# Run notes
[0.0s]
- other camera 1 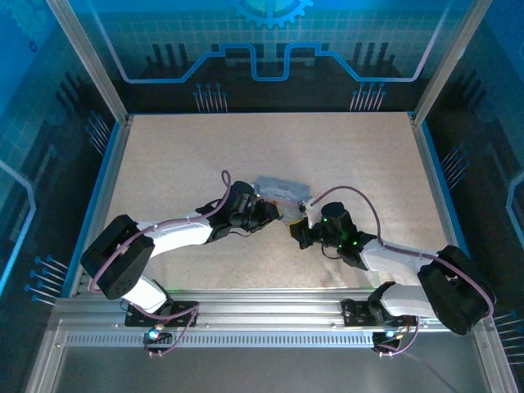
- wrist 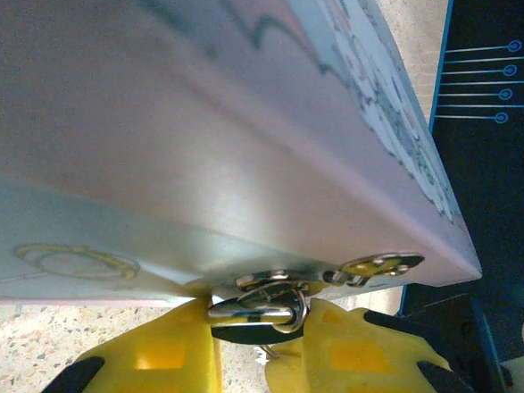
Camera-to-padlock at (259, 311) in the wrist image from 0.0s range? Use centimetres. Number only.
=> 7.8
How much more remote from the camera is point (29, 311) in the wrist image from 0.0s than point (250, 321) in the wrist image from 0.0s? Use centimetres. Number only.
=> 5.2
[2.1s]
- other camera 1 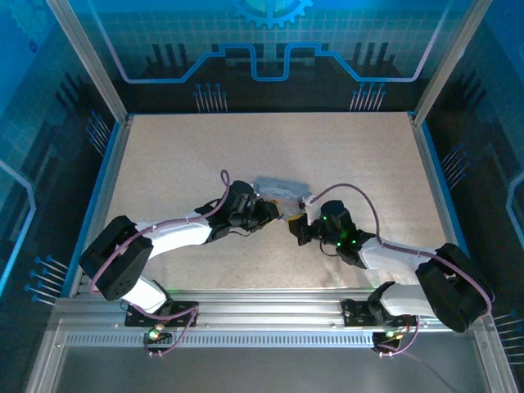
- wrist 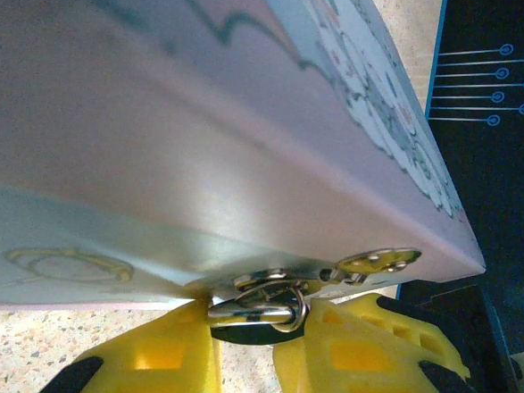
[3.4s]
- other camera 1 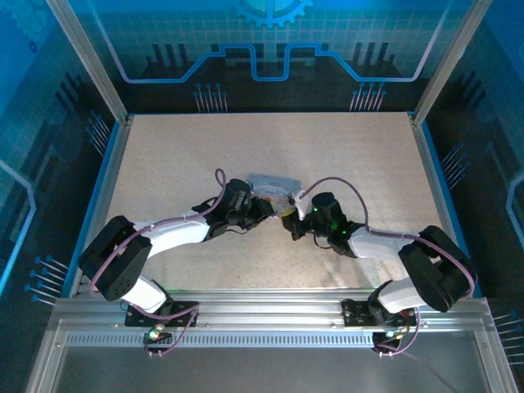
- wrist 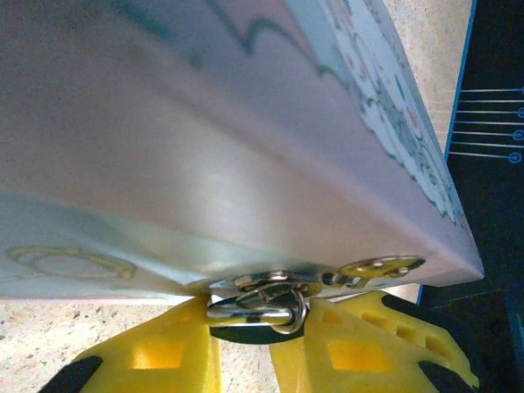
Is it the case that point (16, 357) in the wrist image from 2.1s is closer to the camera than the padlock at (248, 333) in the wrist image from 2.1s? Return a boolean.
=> False
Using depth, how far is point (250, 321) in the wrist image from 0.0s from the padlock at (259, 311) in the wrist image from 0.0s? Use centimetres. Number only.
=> 0.3
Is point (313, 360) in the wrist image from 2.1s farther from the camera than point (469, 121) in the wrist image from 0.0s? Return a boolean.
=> False
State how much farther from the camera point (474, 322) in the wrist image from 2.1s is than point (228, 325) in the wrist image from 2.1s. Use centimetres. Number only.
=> 6.8
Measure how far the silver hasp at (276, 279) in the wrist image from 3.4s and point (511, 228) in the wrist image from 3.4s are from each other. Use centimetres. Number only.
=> 63.3
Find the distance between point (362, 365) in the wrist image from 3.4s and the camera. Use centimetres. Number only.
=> 7.3
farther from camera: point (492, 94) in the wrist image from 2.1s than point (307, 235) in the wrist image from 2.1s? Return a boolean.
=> True
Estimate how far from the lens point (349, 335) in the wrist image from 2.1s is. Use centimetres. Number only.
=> 7.2
